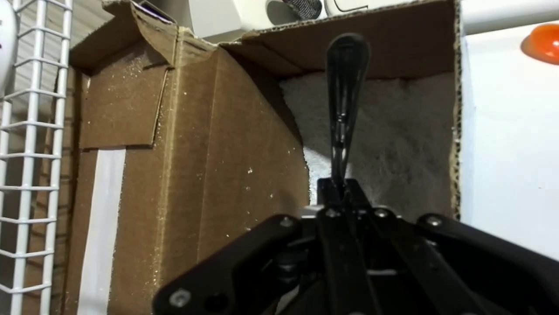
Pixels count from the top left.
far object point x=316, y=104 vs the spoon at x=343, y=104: point x=316, y=104
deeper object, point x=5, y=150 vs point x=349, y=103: point x=5, y=150
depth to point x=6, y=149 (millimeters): 269
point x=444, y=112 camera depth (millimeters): 265
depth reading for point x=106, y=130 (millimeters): 248
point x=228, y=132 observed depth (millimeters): 243
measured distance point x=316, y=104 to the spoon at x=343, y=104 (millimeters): 150
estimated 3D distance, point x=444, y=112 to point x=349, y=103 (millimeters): 154
